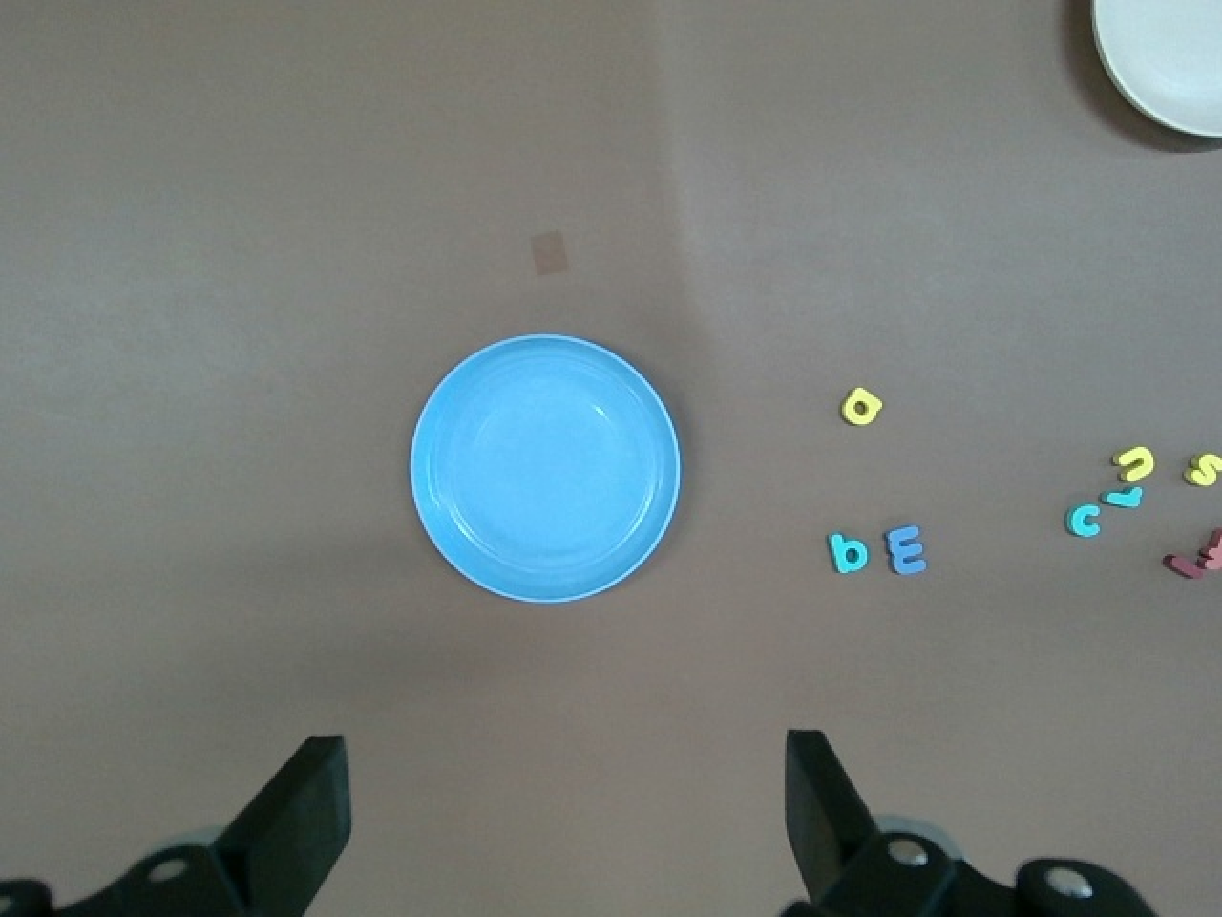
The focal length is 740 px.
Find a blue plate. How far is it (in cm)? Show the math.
Position in the image: (545, 444)
Opposite edges: (411, 468), (678, 468)
Apparent span = 678 − 411 = 267 px
Physical span ≈ 19.6 cm
Depth = focal length × physical span / apparent span = 740 × 19.6 / 267 = 54.3 cm
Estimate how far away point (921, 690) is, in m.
0.585
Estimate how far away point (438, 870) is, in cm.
60.2
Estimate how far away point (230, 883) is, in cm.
10.2
